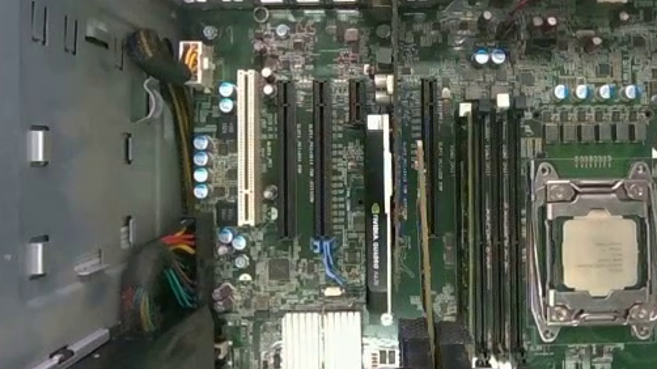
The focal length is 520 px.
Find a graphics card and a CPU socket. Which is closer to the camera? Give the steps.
Graphics card: at (377, 217), depth ≈ 22.9 cm
CPU socket: at (597, 253), depth ≈ 29.4 cm
Comparison: 22.9 < 29.4
Answer: graphics card
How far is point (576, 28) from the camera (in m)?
0.30
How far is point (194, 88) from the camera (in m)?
0.29
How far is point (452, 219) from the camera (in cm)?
29.9
